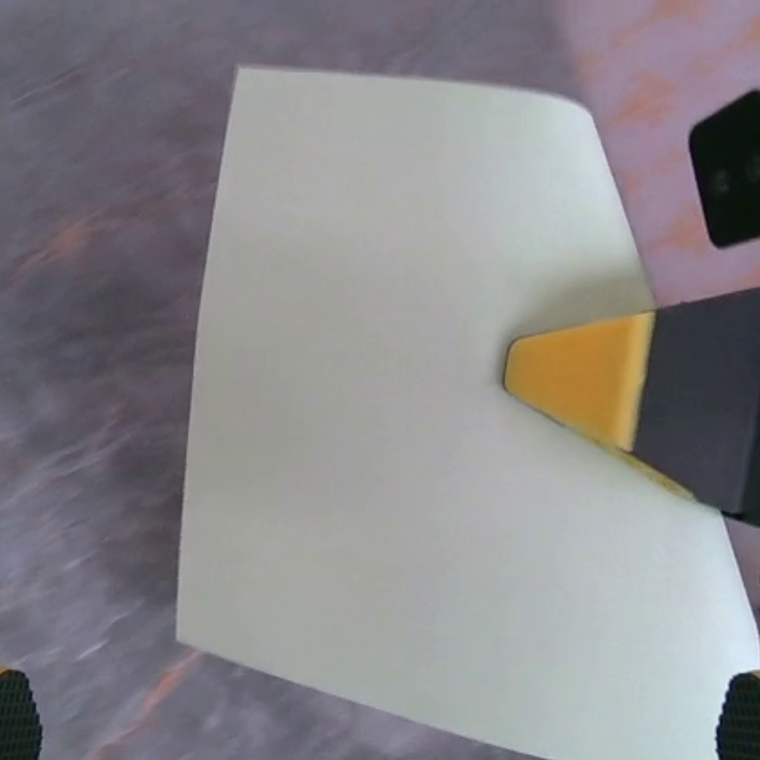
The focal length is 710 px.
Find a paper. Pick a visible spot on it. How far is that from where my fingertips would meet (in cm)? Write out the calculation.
Where the fingertips would meet: pixel (376, 699), depth ≈ 9.4 cm
Paper: pixel (406, 547), depth ≈ 20.9 cm
Forward = object depth - fingertip depth = 20.9 - 9.4 = 11.5 cm
Right of the fingertips ≈ 1.0 cm
Down from the fingertips ≈ -0.2 cm
Straight-line distance = √(forward² + right² + down²) = √(11.5² + 1.0² + (-0.2)²) = 11.5 cm
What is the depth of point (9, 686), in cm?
8.8
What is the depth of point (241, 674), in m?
0.290
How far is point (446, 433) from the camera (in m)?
0.204
